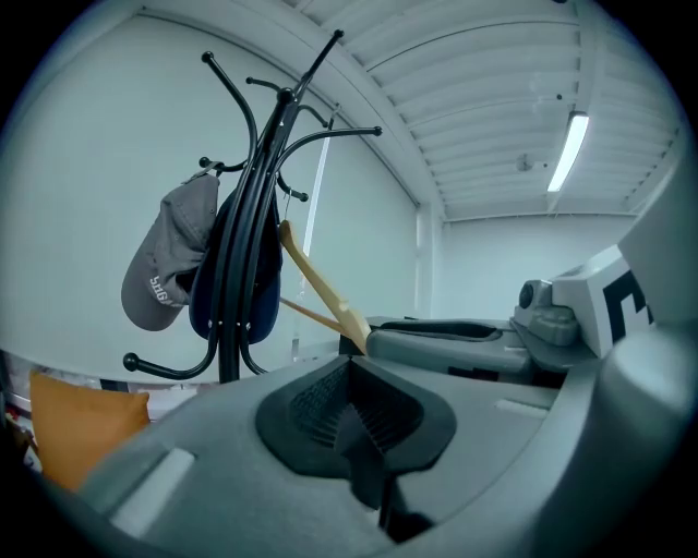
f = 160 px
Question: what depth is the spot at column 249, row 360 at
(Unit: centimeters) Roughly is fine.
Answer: 20 centimeters

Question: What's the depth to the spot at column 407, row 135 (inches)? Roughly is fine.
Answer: 54 inches

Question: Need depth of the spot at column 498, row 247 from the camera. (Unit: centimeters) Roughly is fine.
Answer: 236 centimeters

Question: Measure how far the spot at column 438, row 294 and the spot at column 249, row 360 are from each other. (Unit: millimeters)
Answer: 2771 millimeters

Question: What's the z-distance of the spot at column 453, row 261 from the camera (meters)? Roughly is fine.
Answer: 2.79 meters

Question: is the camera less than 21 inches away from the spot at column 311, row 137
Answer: yes

